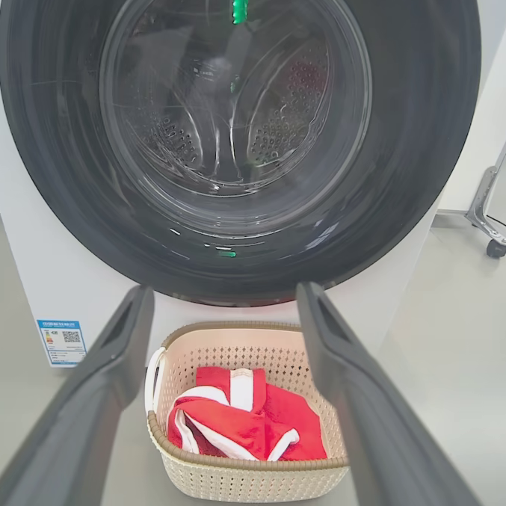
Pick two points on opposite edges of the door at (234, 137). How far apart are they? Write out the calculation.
Actual size ≈ 46.7 cm
Endpoints: (13, 137), (466, 137)
Apparent size = 466 − 13 = 453 px
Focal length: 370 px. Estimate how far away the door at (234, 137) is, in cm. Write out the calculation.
Distance = focal length × actual size ÷ apparent size = 370 × 46.7 ÷ 453 = 38.1 cm
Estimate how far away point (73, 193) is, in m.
0.429
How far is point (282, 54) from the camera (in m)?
0.404
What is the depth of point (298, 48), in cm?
39.9
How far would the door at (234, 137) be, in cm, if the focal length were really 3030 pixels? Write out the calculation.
Distance = focal length × actual size ÷ apparent size = 3030 × 46.7 ÷ 453 = 312.4 cm
